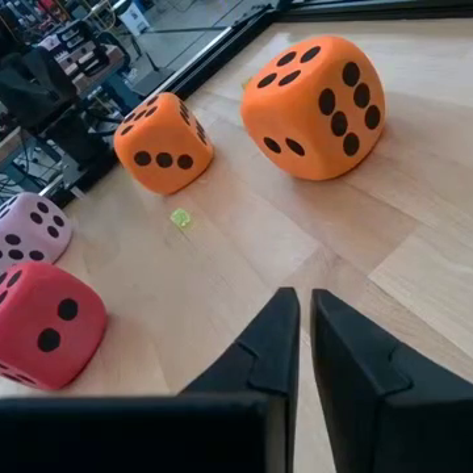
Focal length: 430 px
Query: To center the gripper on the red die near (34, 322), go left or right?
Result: Left
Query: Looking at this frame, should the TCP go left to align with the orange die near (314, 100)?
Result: No
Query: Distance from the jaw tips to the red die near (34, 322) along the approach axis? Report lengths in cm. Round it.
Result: ~18cm
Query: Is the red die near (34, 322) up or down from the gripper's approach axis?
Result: Down
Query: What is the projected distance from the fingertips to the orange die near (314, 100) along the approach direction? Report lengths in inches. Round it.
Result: ~8in
